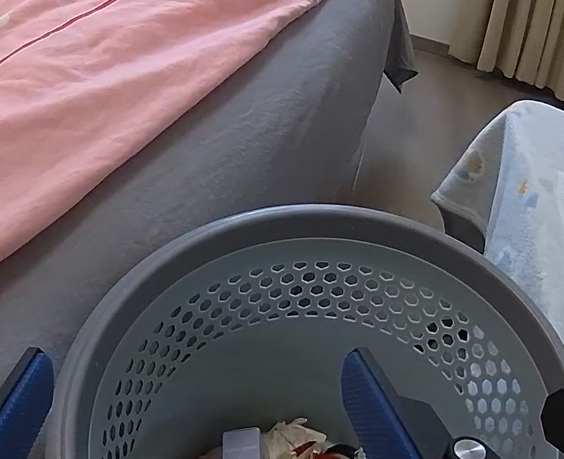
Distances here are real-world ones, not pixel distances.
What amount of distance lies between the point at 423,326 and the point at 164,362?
17.3 cm

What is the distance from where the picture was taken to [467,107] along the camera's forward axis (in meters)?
1.536

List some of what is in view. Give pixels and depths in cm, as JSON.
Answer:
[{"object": "bin", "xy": [121, 335], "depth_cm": 20.9}]

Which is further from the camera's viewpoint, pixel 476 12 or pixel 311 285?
pixel 476 12

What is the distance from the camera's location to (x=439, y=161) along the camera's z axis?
1.252 m

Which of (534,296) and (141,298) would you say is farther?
(534,296)

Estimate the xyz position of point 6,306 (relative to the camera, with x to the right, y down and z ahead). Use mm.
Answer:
(-133, 37, 189)

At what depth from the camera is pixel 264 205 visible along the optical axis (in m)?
0.355

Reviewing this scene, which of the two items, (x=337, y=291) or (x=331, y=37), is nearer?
(x=337, y=291)

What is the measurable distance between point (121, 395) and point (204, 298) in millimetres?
78

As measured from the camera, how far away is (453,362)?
285mm

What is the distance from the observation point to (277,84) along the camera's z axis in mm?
412

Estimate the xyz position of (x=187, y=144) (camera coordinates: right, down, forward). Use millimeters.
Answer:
(-65, -60, 307)

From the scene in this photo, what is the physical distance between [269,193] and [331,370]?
0.151 meters

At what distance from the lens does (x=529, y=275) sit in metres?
0.303

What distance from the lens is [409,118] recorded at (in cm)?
141.0

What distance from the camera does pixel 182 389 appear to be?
0.288 meters

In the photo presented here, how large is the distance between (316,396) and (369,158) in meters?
0.926
